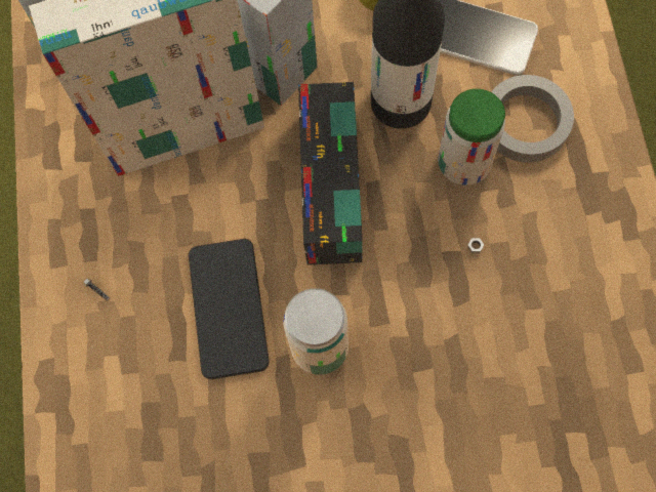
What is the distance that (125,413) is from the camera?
1025mm

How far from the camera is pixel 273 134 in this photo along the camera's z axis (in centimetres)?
113.2

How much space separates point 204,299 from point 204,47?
0.292 m

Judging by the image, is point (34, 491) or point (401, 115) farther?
point (401, 115)

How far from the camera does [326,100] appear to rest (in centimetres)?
105.9

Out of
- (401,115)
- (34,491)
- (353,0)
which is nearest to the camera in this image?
(34,491)

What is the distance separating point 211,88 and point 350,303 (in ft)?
0.949

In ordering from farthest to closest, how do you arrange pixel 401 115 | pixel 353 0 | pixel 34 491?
pixel 353 0, pixel 401 115, pixel 34 491

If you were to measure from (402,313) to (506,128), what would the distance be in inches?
10.57

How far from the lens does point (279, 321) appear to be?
105.4 cm

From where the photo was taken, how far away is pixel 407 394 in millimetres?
1022

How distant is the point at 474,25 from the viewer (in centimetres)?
116.4

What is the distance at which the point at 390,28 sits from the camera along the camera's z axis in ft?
3.097

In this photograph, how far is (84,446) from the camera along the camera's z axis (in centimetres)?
101.4

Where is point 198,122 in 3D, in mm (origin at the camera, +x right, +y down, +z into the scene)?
(-151, -144, 1066)

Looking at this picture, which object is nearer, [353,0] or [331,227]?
[331,227]

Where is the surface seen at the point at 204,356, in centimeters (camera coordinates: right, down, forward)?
(-13.9, 12.4, 103.5)

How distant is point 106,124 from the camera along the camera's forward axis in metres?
1.001

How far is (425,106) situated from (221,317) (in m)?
0.349

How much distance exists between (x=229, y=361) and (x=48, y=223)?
0.283 meters

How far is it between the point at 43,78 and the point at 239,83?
0.306 metres

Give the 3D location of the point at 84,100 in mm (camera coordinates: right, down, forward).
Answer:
(-251, -150, 945)

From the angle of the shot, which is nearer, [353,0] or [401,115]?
[401,115]
